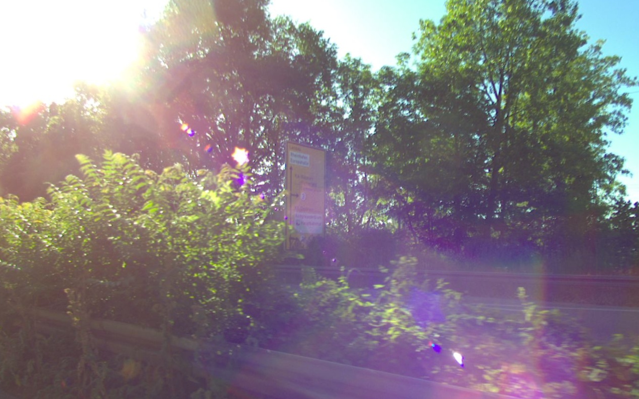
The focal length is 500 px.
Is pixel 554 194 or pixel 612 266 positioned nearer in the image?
pixel 612 266

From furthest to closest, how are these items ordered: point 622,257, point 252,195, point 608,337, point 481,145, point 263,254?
point 481,145 > point 622,257 > point 608,337 > point 252,195 > point 263,254

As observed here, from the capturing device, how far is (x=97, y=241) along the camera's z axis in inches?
189

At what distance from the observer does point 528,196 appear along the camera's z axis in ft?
73.2

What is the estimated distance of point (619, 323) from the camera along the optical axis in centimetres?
1064

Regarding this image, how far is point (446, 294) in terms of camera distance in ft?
10.9

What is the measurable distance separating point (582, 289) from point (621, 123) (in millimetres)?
25126

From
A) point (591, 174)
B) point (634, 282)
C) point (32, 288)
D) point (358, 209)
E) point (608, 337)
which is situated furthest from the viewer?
point (591, 174)

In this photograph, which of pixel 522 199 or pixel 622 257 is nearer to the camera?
pixel 622 257

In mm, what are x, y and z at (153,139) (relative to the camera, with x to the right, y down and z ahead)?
(-9358, -3282, 28353)

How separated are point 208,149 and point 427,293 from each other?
2602cm

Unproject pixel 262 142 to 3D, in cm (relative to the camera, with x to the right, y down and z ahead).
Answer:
(-364, -349, 3219)

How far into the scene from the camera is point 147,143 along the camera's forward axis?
32.2 m

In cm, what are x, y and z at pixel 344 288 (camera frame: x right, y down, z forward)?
(22, 74, 423)

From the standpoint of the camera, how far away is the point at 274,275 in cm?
389

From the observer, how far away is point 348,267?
3.63 m

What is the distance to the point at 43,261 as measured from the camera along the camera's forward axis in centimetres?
508

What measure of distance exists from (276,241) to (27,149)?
4982cm

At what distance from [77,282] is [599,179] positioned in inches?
1398

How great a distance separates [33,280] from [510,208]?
78.3ft

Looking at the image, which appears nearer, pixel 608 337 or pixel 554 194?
pixel 608 337

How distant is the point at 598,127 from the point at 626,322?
90.2 feet

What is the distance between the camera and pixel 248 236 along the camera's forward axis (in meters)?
4.39
